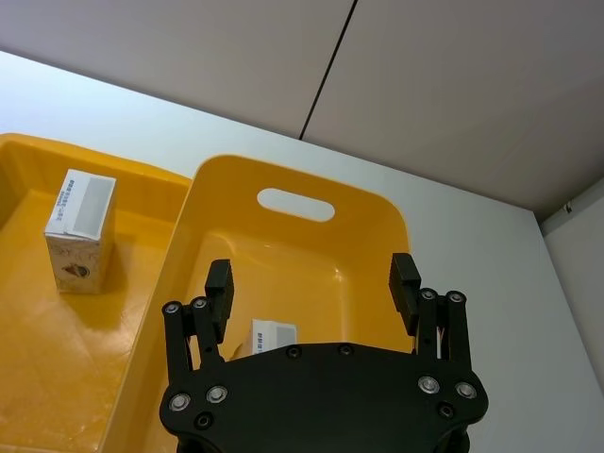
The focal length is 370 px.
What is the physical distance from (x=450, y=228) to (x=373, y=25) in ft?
1.008

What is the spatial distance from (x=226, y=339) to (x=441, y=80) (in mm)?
397

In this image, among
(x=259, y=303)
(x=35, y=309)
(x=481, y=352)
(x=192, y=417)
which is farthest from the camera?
(x=481, y=352)

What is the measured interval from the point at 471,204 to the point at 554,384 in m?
0.280

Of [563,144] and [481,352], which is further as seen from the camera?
[563,144]

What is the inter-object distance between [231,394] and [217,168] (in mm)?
253

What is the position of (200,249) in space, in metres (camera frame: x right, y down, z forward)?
(-0.109, 0.025, 0.391)

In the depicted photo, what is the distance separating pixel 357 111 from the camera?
1.670 feet

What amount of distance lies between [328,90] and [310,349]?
422mm

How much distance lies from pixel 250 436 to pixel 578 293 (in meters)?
0.629

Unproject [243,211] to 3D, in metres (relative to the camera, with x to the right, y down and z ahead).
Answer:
(-0.062, -0.014, 0.387)

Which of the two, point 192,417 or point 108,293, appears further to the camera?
point 108,293

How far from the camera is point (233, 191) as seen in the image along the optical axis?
36.2 cm

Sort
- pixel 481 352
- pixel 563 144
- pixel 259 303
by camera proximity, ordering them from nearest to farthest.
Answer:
pixel 259 303 < pixel 481 352 < pixel 563 144

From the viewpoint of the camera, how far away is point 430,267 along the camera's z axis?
0.502 m

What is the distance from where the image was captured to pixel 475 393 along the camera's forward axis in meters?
0.108

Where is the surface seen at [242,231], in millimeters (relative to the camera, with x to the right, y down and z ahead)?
(-68, 7, 412)

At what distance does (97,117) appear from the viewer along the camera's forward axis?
442mm

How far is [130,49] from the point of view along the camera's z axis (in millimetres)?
448

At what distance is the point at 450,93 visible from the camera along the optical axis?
18.86 inches

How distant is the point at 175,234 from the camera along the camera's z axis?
11.19 inches

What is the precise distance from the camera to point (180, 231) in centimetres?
30.3

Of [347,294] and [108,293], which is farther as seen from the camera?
[347,294]
